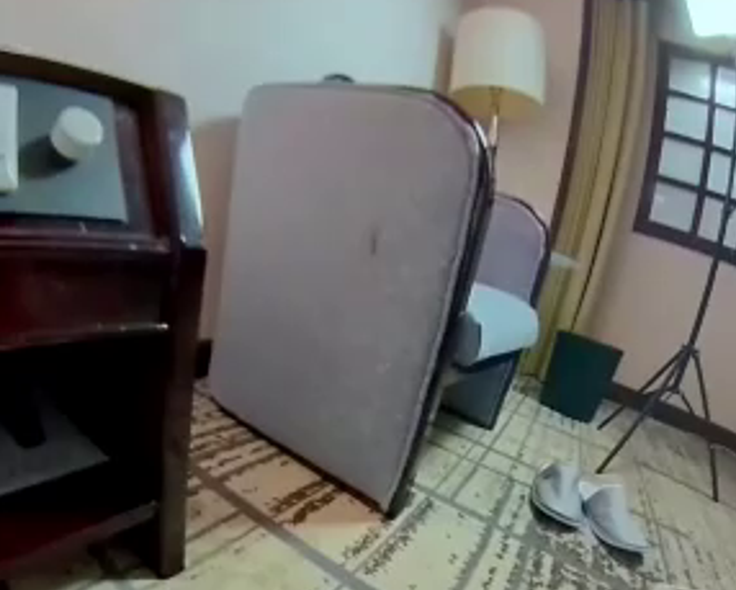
The distance between the lens and the point at (x=279, y=539) is four hundred fifty-three millimetres.
In camera coordinates, the point at (x=472, y=225) has a depth of five hundred thirty-nine millimetres.
Relative to the camera, the point at (x=492, y=413) sits at a depth of one thousand one hundred ten millimetres.
In camera coordinates, the point at (x=214, y=364) has a depth of eight hundred eighteen millimetres.
From the camera's viewpoint, the closer of the point at (x=50, y=76) and the point at (x=636, y=565) is the point at (x=50, y=76).
